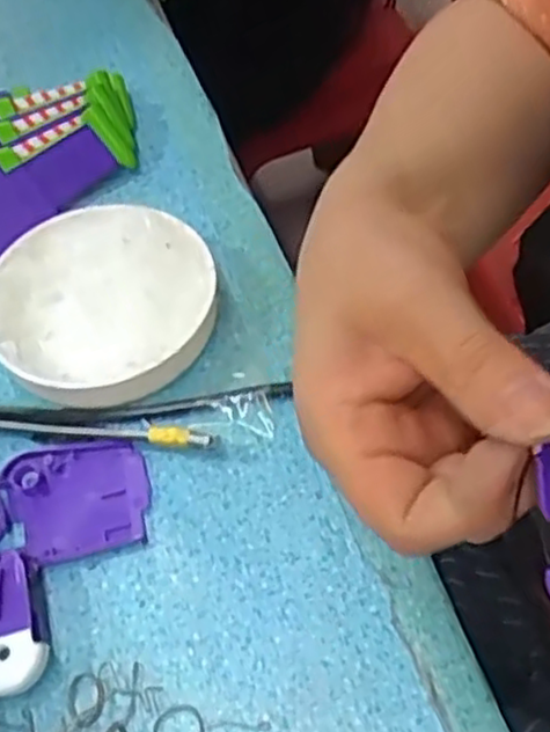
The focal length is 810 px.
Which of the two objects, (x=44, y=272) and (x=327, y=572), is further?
(x=44, y=272)

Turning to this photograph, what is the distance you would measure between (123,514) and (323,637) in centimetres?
9.5

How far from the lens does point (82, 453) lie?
35.0 cm

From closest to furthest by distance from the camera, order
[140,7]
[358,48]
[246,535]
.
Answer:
[246,535] < [140,7] < [358,48]

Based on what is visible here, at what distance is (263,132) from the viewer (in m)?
0.88

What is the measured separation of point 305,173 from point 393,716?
119.1 cm

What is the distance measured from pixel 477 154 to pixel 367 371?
0.13 metres

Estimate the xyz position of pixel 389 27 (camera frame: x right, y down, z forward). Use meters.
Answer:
(0.129, -0.381, 0.927)

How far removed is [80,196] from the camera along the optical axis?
1.433 ft

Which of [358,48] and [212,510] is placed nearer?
[212,510]

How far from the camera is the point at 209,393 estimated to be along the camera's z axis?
0.36m

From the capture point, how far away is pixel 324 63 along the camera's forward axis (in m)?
0.88

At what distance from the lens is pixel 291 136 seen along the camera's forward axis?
922 millimetres

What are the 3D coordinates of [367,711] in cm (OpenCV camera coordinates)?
(3.3, 12.4, 29.0)

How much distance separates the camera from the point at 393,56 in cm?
95.8

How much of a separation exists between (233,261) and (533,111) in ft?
0.51

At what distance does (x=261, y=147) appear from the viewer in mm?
899

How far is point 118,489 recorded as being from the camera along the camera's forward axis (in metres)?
0.34

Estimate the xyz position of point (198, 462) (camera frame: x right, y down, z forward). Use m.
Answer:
(-0.033, 0.041, 0.348)

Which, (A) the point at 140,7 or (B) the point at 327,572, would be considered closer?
(B) the point at 327,572

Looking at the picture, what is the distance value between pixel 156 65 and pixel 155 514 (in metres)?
0.30

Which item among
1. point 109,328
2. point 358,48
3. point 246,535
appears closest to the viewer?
point 246,535
